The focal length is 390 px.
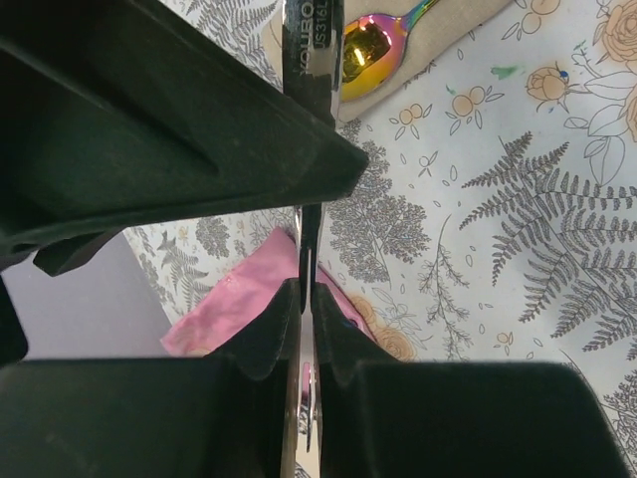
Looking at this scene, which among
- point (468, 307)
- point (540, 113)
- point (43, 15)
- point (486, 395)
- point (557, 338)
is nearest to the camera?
point (486, 395)

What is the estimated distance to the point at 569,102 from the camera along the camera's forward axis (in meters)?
0.199

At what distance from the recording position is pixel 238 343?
8.5 cm

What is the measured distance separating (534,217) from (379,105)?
0.398 ft

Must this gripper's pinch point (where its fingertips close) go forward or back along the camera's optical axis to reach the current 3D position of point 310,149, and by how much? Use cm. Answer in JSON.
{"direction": "back", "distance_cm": 5.8}

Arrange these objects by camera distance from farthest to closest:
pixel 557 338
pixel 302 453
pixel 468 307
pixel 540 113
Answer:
pixel 302 453
pixel 468 307
pixel 557 338
pixel 540 113

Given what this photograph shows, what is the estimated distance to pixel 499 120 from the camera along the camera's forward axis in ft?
0.729

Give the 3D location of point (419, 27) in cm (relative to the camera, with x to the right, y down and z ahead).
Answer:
(6.2, -12.2, 22.0)

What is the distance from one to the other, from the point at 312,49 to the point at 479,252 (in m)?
0.200

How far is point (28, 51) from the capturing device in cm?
7.7

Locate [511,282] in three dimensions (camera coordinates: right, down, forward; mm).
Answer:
(128, 25, 249)

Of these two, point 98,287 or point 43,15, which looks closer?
point 43,15

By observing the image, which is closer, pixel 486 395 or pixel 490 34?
pixel 486 395

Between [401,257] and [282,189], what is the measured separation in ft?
0.704

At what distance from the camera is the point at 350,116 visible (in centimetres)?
26.8

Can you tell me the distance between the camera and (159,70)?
0.087m

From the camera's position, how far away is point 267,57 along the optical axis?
12.17 inches

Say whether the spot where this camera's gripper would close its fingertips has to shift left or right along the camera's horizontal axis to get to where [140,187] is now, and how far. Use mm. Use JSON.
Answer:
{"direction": "left", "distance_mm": 40}

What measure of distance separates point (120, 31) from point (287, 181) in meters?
0.049

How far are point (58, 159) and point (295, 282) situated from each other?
7.9 cm

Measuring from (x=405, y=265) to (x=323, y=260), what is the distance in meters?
0.078

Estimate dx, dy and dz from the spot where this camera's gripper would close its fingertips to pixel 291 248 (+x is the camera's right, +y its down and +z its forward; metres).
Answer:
(-0.016, -0.013, 0.192)

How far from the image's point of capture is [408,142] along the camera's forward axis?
260 mm

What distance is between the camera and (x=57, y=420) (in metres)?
0.030

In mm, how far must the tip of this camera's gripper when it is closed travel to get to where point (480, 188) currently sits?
150

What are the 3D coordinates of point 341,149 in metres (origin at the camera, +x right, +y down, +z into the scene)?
(0.007, -0.022, 0.092)

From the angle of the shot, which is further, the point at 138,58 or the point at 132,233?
the point at 132,233
